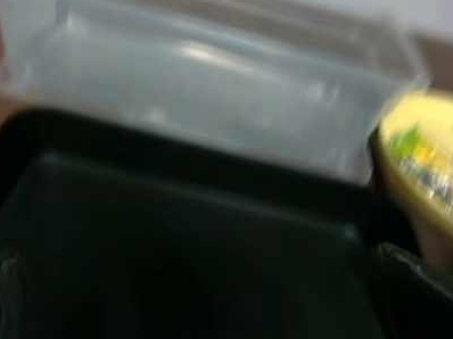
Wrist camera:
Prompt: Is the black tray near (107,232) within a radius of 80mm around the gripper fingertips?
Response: no

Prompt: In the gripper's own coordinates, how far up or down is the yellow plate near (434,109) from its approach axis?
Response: 72mm down

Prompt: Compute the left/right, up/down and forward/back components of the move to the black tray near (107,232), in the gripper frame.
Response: 54mm left, 87mm down, 113mm forward

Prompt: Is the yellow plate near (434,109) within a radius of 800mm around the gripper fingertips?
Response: yes

